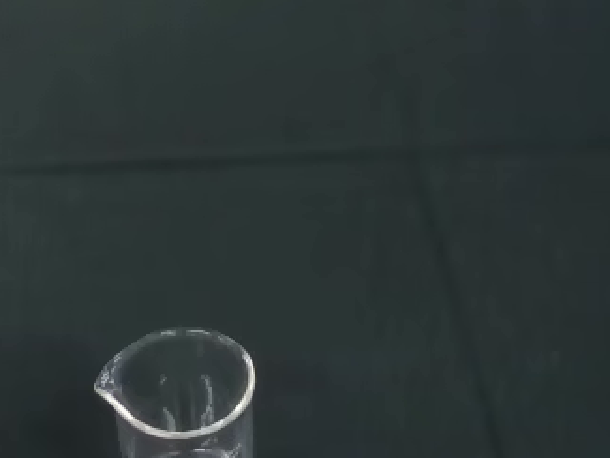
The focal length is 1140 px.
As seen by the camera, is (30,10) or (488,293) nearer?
(488,293)

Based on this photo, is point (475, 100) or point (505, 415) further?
point (475, 100)

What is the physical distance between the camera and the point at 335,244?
2.422 ft

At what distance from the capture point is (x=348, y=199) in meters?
0.772

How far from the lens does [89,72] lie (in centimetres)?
88.1

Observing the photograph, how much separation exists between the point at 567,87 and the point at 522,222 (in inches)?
6.48

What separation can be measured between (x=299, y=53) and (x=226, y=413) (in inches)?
16.70

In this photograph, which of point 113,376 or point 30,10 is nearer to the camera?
point 113,376

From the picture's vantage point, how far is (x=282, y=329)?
0.681m

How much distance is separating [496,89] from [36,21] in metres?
0.376

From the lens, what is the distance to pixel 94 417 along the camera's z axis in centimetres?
62.7

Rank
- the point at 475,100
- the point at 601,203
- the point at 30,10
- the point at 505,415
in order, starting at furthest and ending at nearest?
the point at 30,10
the point at 475,100
the point at 601,203
the point at 505,415

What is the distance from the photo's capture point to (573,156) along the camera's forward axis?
0.812 metres

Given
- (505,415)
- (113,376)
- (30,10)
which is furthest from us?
(30,10)

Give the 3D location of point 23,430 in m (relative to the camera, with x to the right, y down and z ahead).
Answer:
(-0.153, 0.110, 0.619)

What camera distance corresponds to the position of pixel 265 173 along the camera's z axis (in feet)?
2.594

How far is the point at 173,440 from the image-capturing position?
0.502 metres

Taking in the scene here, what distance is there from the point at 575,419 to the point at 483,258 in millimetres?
132

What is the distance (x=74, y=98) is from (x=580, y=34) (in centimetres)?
40.5

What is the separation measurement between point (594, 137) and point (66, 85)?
0.391 metres

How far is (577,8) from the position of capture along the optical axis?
961 millimetres

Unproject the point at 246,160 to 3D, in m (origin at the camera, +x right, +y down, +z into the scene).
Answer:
(-0.041, -0.048, 0.801)

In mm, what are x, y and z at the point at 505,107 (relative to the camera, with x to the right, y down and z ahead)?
(147, -90, 855)
